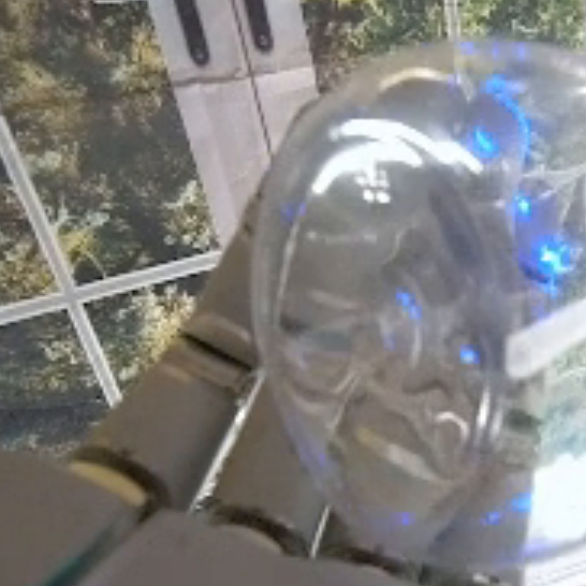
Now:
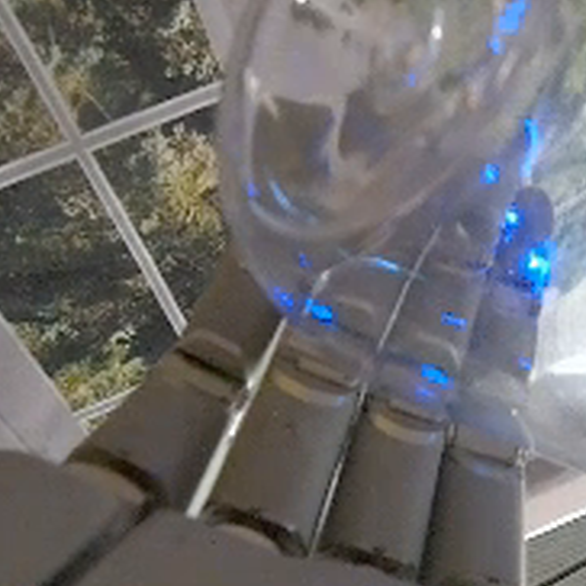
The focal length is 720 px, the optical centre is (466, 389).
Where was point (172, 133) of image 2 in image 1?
[163, 293]
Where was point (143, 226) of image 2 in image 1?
[121, 374]
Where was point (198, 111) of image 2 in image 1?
[192, 275]
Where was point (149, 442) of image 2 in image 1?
on the gripper
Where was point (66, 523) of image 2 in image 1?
on the gripper
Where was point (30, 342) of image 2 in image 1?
out of view
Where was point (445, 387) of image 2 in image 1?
out of view
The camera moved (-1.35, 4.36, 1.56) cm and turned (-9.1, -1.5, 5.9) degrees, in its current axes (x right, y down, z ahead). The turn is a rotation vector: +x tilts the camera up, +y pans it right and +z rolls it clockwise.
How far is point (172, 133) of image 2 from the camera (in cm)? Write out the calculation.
Match in image 1: (163, 293)
Lens distortion: small, but non-square pixels can throw off triangulation
Depth by eye ≈ 54.7 cm
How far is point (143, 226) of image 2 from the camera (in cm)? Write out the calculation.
Match in image 1: (121, 374)
Lens distortion: small, but non-square pixels can throw off triangulation
Depth by eye ≈ 57.4 cm
